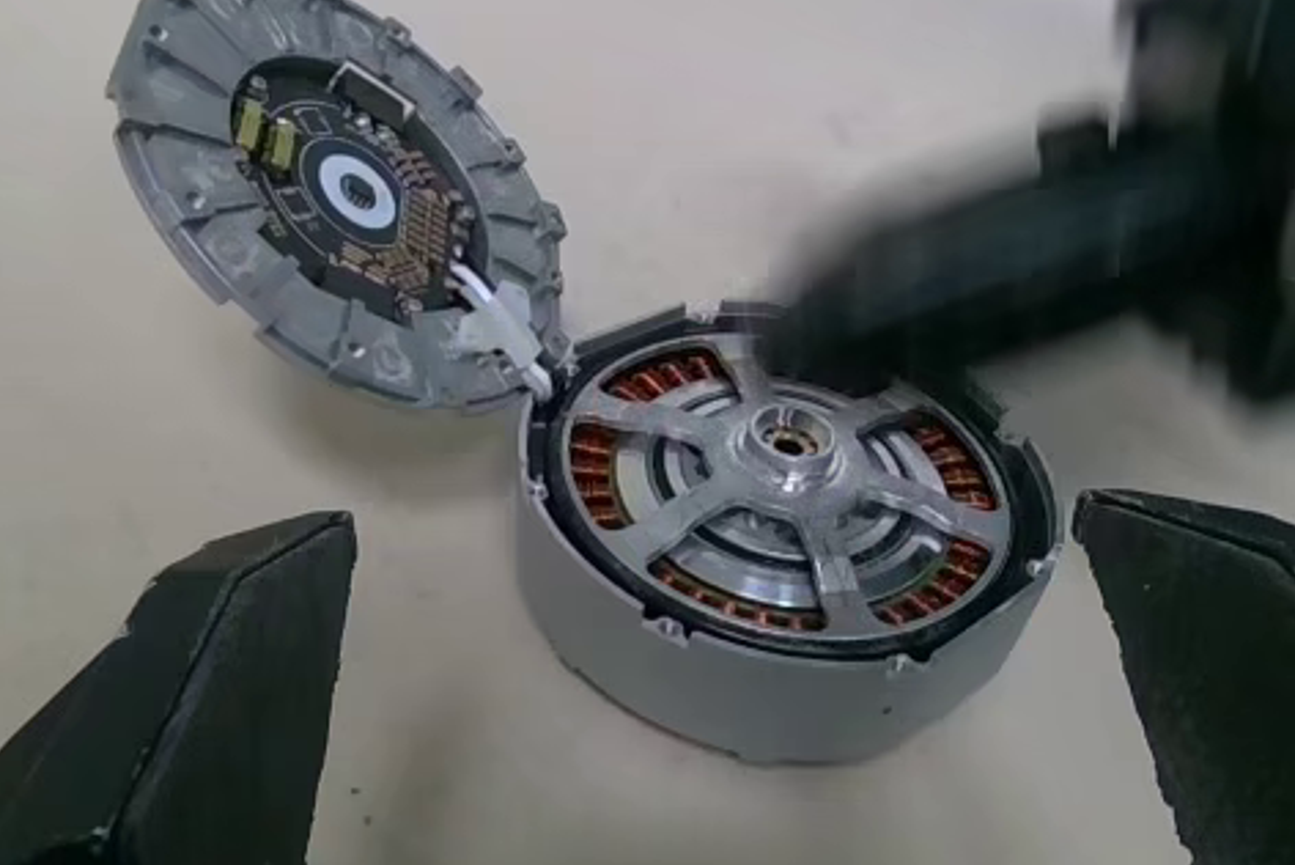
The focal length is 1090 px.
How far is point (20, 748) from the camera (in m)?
0.064
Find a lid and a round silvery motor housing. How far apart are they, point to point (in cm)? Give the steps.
Lid: pixel (322, 174), depth ≈ 17.8 cm
Round silvery motor housing: pixel (791, 572), depth ≈ 16.6 cm
Gap across the image ≈ 9.9 cm
Depth gap = 17.8 - 16.6 = 1.2 cm
Total distance = sqrt(gap across the image^2 + depth gap^2) = sqrt(9.9^2 + 1.2^2) = 10.0 cm
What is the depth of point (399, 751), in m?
0.158
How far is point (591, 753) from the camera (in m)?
0.162
